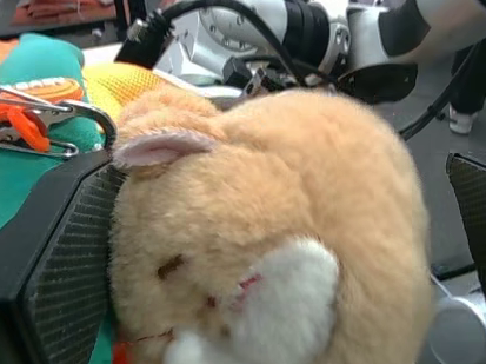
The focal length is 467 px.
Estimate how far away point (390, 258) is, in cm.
8.1
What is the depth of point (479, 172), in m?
0.092
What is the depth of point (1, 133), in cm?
9.8
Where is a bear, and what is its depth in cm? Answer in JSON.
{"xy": [273, 253], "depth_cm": 8.0}
